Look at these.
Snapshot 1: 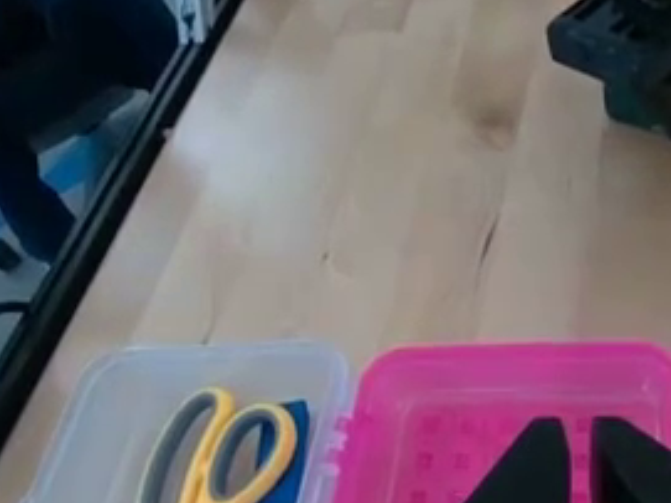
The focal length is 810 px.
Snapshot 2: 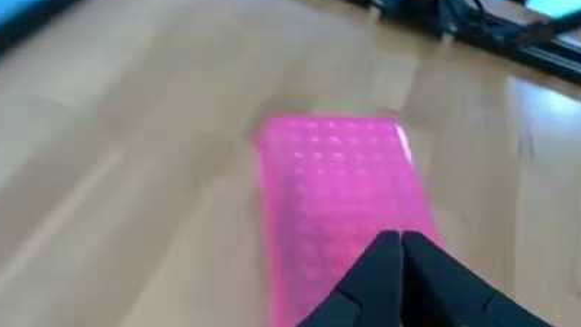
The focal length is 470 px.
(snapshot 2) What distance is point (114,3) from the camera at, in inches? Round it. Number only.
23

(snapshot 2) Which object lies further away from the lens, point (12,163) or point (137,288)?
point (12,163)

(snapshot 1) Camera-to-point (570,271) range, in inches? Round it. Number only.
15

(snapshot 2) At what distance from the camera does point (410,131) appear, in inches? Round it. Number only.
20

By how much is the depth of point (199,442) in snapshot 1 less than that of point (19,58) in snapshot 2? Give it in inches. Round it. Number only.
4

